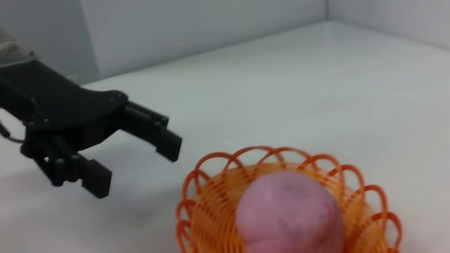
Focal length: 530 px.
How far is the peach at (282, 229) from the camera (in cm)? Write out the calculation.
Real size ~ 5.9 cm
Edge pixels: (244, 244), (339, 208)
Size in the image = sqrt((339 - 244)**2 + (244 - 208)**2) = 102 px
Depth = focal length * real size / size in the image = 530 * 5.9 / 102 = 30.7 cm
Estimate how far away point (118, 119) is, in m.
0.411
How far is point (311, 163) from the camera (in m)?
0.391
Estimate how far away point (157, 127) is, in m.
0.403
